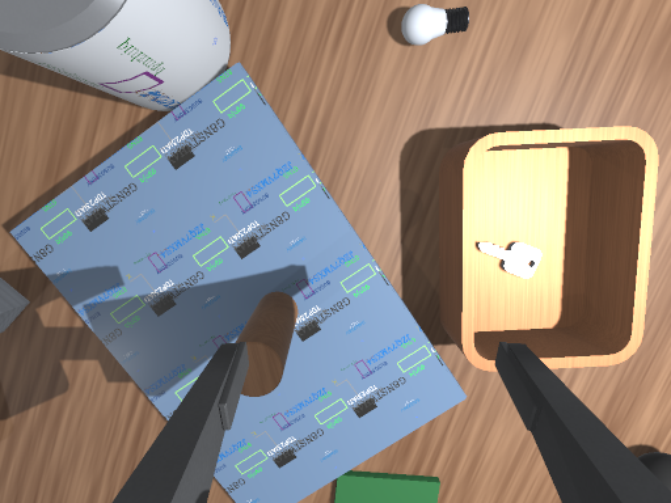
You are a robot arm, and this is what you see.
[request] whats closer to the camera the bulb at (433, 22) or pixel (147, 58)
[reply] Pixel (147, 58)
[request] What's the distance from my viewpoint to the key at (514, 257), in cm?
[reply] 23.6 cm
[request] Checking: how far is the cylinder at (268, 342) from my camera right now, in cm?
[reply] 15.5 cm
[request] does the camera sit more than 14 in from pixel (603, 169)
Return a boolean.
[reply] False
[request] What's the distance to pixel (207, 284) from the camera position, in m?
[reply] 0.221 m
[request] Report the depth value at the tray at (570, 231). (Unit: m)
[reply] 0.237 m
